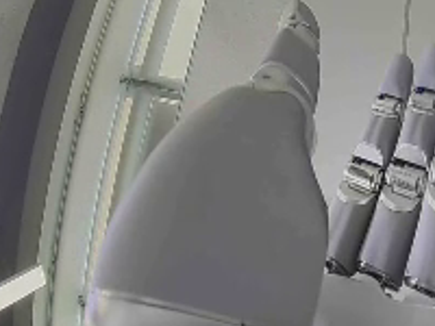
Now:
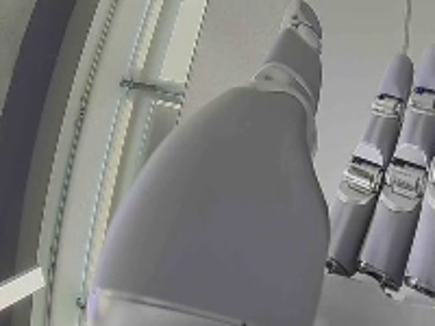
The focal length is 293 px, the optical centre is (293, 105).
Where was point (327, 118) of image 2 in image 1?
[325, 117]
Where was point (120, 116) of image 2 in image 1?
[120, 112]
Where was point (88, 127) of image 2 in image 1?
[87, 124]
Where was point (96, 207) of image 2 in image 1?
[96, 205]
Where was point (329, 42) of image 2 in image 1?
[328, 38]
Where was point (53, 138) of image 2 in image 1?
[52, 136]
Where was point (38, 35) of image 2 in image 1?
[36, 34]
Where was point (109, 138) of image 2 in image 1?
[109, 135]
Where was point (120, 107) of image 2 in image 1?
[120, 103]
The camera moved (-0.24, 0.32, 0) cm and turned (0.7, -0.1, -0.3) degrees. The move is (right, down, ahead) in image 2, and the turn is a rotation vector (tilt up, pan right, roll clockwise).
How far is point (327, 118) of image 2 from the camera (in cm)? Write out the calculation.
Match in image 1: (325, 117)
Lens distortion: small
Corrected for the turn = (325, 117) rotated by (-0.7, 0.1, 0.3) degrees = (325, 121)
Parallax in y = 121 - 118 = 3 px, too small to triangulate
Depth ≈ 99.1 cm
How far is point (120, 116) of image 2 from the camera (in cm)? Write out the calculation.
Match in image 1: (120, 112)
Lens distortion: too large to triangulate
Depth ≈ 184.1 cm
